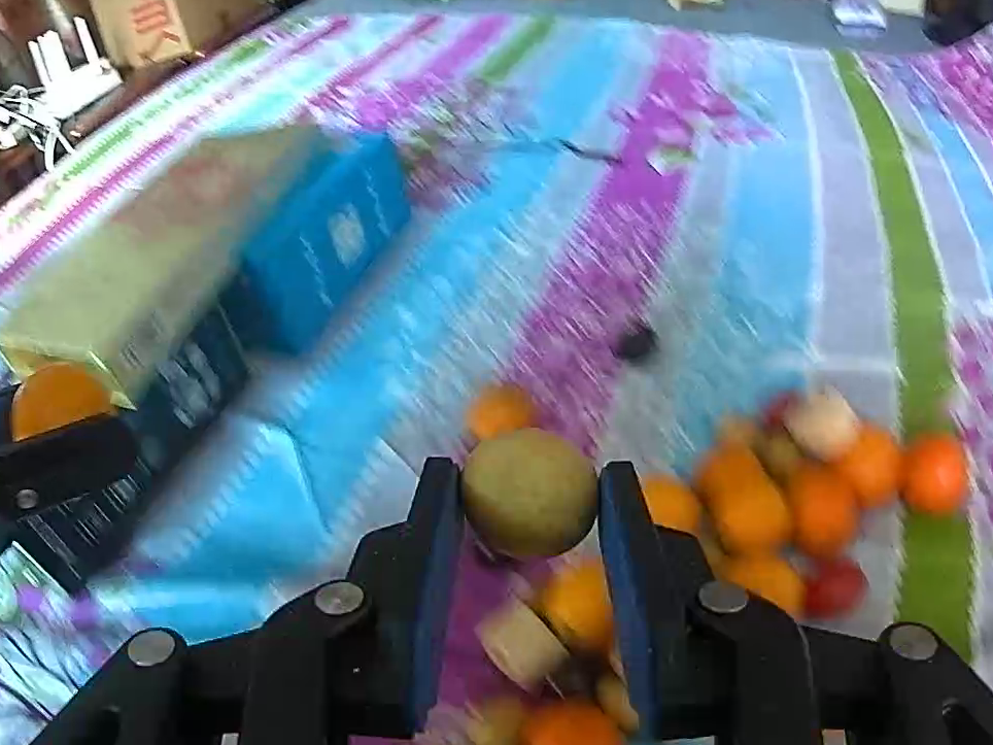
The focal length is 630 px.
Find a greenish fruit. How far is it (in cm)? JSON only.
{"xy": [528, 494], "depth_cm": 10.5}
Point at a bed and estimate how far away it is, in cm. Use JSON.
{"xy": [892, 251], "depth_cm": 43.4}
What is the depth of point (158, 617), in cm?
24.8
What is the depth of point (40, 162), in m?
1.13
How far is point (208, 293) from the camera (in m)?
0.32
